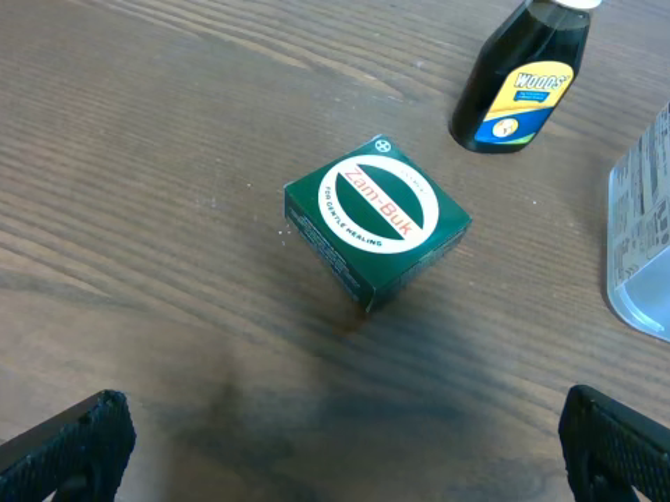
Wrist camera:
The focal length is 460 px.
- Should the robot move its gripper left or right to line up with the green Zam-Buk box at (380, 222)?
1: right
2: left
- 1
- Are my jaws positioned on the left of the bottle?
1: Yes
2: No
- 1
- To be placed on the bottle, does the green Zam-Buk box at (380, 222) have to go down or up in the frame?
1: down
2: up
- 2
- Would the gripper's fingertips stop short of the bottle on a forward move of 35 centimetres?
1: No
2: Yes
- 1
